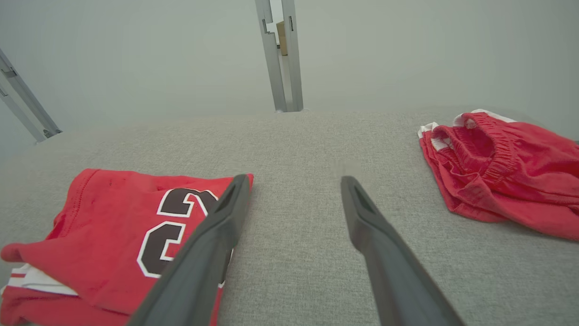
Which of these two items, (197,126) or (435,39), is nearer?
(197,126)

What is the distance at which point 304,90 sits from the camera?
714 mm

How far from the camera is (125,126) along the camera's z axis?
49.7 cm

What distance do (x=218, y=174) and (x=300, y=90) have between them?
49.3 cm

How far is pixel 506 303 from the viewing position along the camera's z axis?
0.160 meters

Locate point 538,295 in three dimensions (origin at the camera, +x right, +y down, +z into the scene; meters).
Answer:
(0.183, 0.098, 0.160)

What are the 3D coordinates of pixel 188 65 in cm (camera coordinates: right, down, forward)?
(-31.6, -30.5, 71.3)

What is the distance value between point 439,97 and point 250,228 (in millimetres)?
707

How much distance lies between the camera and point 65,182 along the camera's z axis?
341mm

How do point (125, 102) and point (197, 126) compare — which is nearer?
point (197, 126)

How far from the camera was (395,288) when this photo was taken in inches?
2.40

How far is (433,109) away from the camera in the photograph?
0.403 metres

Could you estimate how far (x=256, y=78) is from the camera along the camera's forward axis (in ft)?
2.337

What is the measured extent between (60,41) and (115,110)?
0.264 meters

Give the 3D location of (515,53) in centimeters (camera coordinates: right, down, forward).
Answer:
(59.8, -28.8, 58.6)

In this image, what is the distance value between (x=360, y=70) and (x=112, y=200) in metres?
0.645

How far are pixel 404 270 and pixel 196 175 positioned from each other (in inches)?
11.39

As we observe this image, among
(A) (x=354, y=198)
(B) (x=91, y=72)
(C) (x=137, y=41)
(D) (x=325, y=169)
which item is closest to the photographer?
(A) (x=354, y=198)

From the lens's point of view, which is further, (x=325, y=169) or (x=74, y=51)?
(x=74, y=51)

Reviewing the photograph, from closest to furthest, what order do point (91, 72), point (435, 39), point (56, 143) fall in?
point (56, 143) < point (435, 39) < point (91, 72)

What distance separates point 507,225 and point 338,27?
57.2 centimetres

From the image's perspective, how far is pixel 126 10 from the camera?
63.3 cm

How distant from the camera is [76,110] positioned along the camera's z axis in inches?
34.32
